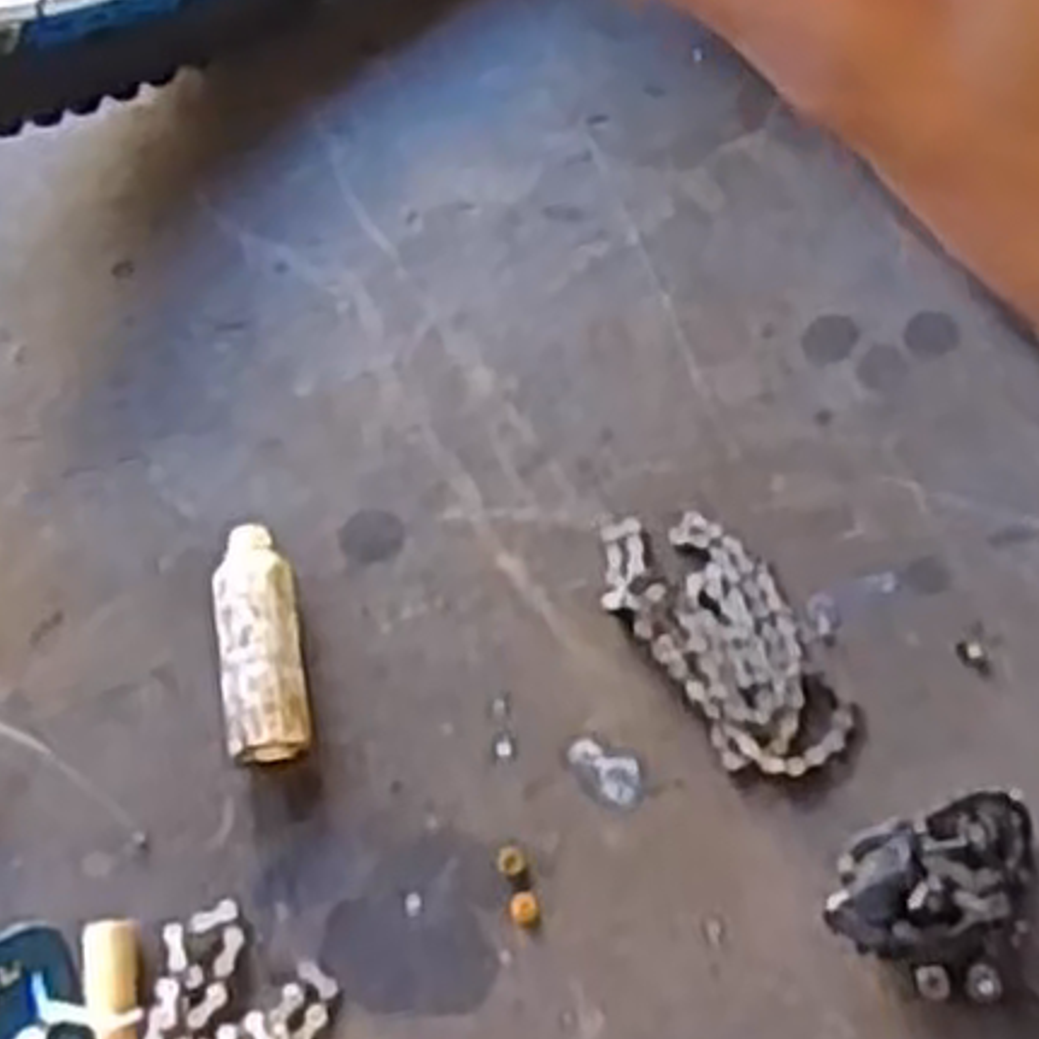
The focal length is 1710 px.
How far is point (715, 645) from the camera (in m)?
0.883
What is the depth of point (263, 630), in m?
0.847
